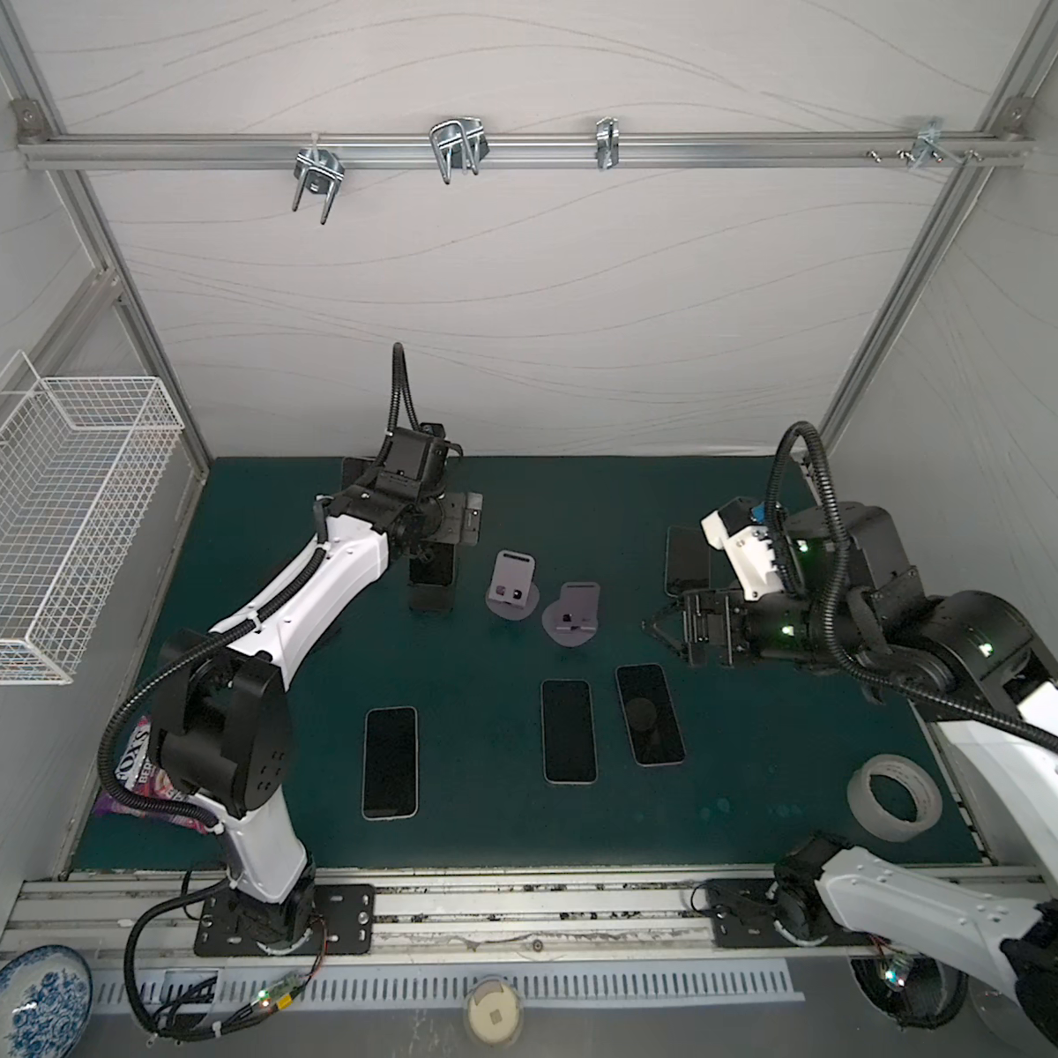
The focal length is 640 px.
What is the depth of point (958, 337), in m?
0.920
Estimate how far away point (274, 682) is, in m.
0.459
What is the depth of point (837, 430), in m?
1.201
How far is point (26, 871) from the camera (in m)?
0.779
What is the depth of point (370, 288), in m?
0.993
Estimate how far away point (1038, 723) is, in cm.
39.6
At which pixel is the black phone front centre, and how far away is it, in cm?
(391, 793), 84.6 cm
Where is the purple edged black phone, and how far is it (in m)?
(651, 704), 0.950 m
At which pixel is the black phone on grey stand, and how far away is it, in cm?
(568, 707), 93.5 cm
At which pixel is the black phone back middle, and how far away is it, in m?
(428, 569), 1.009 m
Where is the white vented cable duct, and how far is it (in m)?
(271, 989), 0.697 m
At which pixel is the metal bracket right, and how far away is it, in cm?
(929, 140), 78.5 cm
